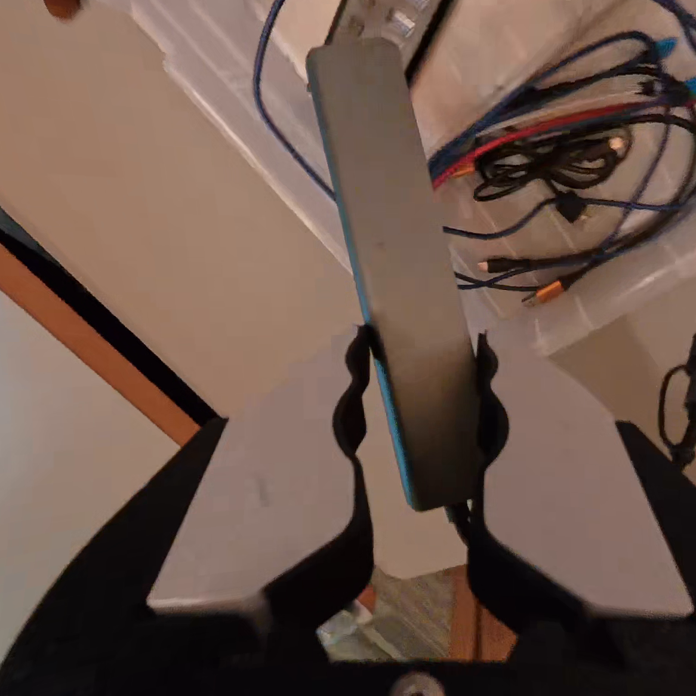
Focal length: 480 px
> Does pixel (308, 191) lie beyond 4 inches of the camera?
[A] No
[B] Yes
[B]
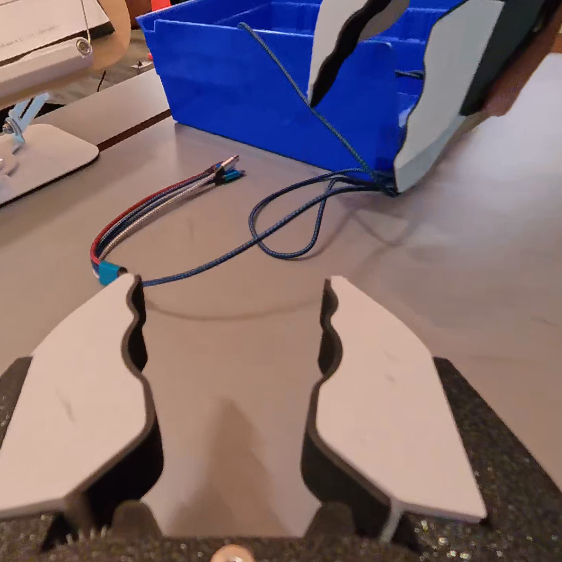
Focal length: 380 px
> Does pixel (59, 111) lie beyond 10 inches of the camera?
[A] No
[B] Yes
[B]
